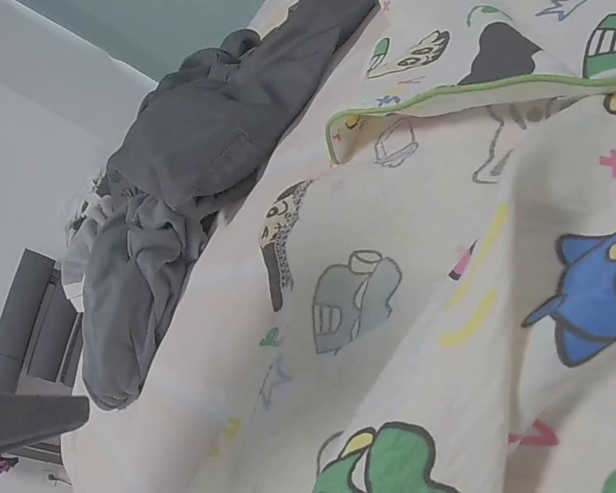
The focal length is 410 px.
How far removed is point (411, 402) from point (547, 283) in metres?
0.040

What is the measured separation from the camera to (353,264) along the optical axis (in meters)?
0.165

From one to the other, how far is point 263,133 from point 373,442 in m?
0.268

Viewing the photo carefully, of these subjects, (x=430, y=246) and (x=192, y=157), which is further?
(x=192, y=157)

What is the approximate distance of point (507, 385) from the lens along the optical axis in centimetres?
7.0

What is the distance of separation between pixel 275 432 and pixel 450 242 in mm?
96

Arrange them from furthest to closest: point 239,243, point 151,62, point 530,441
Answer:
point 151,62 > point 239,243 > point 530,441

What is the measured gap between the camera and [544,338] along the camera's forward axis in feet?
0.220

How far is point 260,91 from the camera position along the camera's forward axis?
0.333 m

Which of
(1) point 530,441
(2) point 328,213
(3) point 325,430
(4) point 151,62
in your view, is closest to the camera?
(1) point 530,441

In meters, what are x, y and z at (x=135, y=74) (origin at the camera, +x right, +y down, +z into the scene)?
(-0.982, -0.971, 2.386)

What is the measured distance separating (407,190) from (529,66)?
6.2cm

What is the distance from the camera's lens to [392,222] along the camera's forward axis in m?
0.159

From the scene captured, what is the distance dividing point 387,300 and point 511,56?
0.094m

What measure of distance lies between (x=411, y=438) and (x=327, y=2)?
1.180ft

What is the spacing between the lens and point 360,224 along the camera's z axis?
170mm

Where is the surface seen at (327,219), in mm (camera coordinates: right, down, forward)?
(8, -11, 181)

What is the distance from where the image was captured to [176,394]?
0.270 meters

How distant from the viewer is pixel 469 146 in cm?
14.6

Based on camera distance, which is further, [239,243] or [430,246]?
[239,243]

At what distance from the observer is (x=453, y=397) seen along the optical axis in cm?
7.5

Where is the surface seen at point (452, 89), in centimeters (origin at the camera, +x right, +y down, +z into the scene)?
(4.5, -5.6, 13.9)

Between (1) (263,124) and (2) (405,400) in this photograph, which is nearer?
(2) (405,400)
